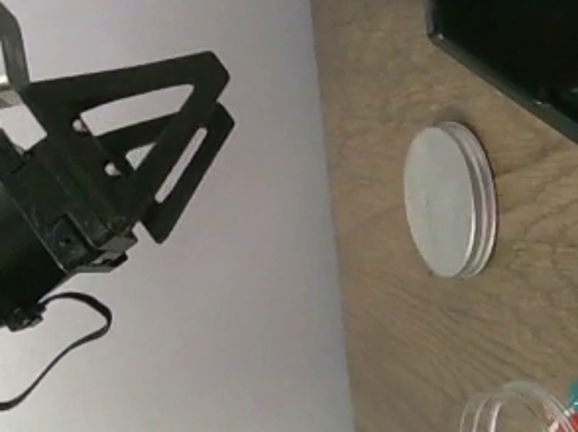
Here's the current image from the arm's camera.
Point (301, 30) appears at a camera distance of 29.1 inches.
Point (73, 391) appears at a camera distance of 28.3 inches.
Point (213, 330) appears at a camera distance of 29.3 inches.
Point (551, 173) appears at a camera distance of 13.2 inches.
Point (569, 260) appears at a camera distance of 13.0 inches.
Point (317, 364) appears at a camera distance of 30.2 inches.
